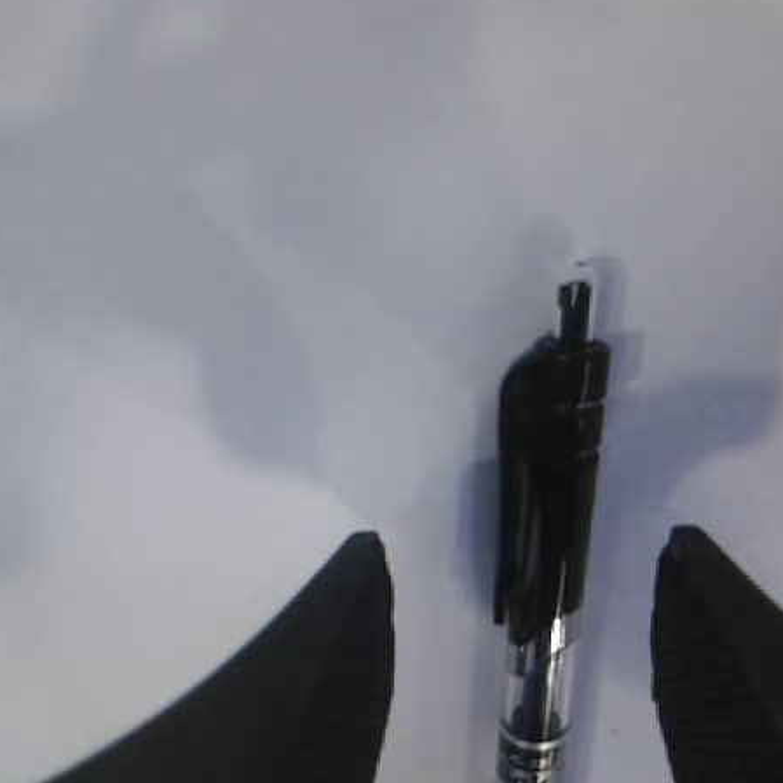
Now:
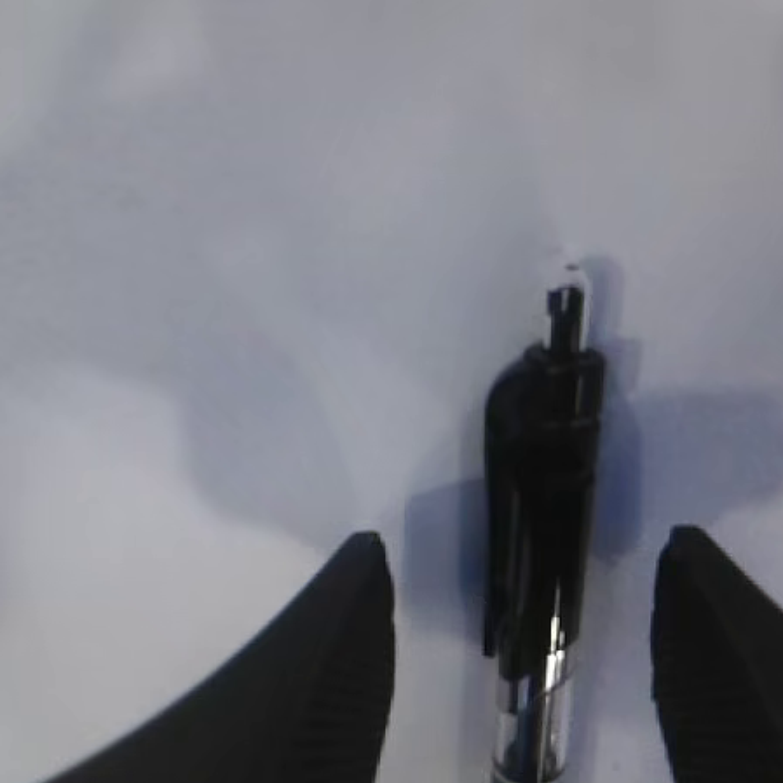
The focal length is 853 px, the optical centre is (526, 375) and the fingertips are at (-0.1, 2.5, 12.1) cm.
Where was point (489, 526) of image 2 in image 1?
[501, 501]
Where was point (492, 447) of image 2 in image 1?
[506, 430]
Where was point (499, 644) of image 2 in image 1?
[509, 613]
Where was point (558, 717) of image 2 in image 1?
[562, 680]
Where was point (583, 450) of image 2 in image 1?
[589, 432]
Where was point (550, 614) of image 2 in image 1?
[556, 587]
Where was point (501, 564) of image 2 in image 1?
[511, 538]
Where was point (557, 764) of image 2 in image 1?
[561, 724]
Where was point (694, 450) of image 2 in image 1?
[691, 432]
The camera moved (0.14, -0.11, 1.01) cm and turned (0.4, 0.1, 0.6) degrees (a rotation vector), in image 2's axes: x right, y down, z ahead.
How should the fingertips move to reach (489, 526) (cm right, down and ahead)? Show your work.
In image 1: (501, 501)
Lens distortion: small
With the camera's turn undone = (501, 501) rotated by (-0.4, -0.1, -0.6) degrees = (501, 507)
Parallax in y = 507 - 526 = -19 px
Pixels from centre = 507 - 375 = 132 px
Depth = (focal length * move down - pixels from centre * move ahead) / parallax = (853 * (-0.11) - 132 * 1.01) / (-19) = (-93.83 - 133.32) / (-19) = -227.15 / (-19) = 12.0 cm
Right of the camera = (x - centre x) * depth / focal length = (489 - 526) * 12.0 / 853 = -0.5 cm
Down from the camera = (y - centre y) * depth / focal length = (526 - 375) * 12.0 / 853 = 2.1 cm
Offset = (right, down, depth) - fingertips = (-0.5, 2.1, 12.0) - (-0.1, 2.5, 12.1) = (-0.4, -0.4, -0.1) cm
Would the fingertips close on that exact spot? yes
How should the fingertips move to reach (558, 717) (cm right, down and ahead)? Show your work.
In image 1: (562, 680)
Lens distortion: small
With the camera's turn undone = (562, 680) rotated by (-0.4, -0.1, -0.6) degrees = (564, 686)
Parallax in y = 686 - 717 = -31 px
Pixels from centre = 686 - 375 = 311 px
Depth = (focal length * move down - pixels from centre * move ahead) / parallax = (853 * (-0.11) - 311 * 1.01) / (-31) = (-93.83 - 314.11) / (-31) = -407.94 / (-31) = 13.2 cm
Right of the camera = (x - centre x) * depth / focal length = (558 - 526) * 13.2 / 853 = 0.5 cm
Down from the camera = (y - centre y) * depth / focal length = (717 - 375) * 13.2 / 853 = 5.3 cm
Offset = (right, down, depth) - fingertips = (0.5, 5.3, 13.2) - (-0.1, 2.5, 12.1) = (0.6, 2.8, 1.1) cm
Would the fingertips close on that exact spot? no
